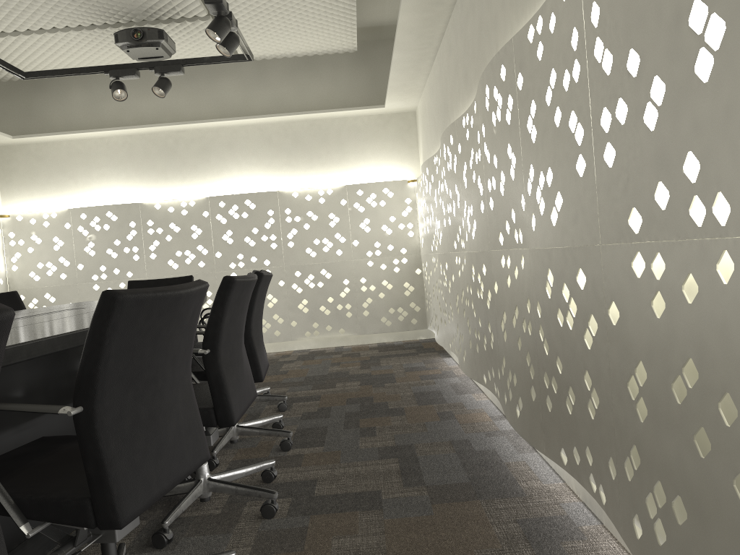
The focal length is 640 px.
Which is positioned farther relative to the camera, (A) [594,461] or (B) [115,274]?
(B) [115,274]

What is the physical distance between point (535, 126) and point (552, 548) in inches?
44.4

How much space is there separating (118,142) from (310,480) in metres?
4.35

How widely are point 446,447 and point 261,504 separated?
0.79m

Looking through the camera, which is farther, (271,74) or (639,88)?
(271,74)

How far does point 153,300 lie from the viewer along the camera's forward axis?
1267mm

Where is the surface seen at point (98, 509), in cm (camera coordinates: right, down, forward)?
(-50, 43, 119)

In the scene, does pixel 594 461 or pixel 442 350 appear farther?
pixel 442 350

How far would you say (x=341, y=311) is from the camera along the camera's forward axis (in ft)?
18.3

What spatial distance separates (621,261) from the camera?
1.31m

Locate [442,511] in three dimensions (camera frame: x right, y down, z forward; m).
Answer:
(0.22, 0.70, 1.91)

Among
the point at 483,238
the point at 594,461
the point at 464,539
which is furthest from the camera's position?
the point at 483,238

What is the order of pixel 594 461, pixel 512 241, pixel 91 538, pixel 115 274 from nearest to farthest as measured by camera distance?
pixel 91 538 → pixel 594 461 → pixel 512 241 → pixel 115 274

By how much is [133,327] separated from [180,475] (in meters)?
0.39

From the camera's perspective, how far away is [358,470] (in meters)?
2.34

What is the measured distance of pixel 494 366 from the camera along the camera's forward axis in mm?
2749

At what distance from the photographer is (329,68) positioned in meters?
5.64

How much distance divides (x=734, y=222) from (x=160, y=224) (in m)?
5.18

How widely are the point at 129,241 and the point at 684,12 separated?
5.22 metres

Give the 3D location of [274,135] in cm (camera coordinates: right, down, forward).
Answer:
(-84, -125, 565)

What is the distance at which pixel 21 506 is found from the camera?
47.9 inches

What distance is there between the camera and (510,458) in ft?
7.65

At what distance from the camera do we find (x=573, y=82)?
148 centimetres
